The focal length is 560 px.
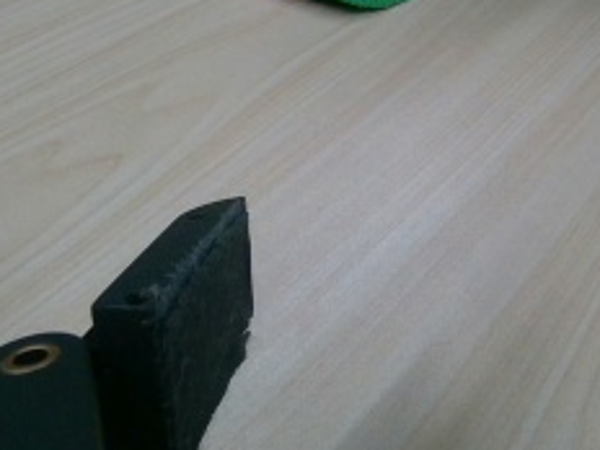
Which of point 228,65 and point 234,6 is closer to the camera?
point 228,65

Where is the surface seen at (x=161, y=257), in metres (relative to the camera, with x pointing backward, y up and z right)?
(-0.082, -0.004, -0.019)

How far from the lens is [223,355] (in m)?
0.091

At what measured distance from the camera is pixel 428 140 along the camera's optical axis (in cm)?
19.6

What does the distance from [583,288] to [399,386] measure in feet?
0.208

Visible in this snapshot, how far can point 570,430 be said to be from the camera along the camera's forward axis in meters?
0.136

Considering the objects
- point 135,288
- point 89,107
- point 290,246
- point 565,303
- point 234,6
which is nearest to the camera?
point 135,288

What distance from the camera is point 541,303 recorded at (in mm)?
157

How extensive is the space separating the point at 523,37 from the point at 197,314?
0.674ft

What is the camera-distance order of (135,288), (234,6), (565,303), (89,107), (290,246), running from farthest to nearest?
(234,6)
(89,107)
(290,246)
(565,303)
(135,288)

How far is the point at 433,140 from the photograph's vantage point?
19.6cm

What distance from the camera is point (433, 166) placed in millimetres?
189

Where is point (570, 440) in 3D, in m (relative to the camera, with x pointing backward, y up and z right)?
(-0.134, -0.055, 0.068)

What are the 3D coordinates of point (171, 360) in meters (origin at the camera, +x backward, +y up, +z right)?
(-0.073, -0.017, -0.015)

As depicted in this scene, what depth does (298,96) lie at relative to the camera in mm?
214

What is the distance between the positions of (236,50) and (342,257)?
0.108 meters

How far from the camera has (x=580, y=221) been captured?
6.76 inches

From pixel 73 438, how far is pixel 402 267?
12.1cm

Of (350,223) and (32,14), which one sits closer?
(350,223)

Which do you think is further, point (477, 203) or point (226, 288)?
point (477, 203)

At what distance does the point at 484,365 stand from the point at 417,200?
0.058 meters

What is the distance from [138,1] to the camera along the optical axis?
256mm

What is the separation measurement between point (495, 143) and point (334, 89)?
6.5 cm
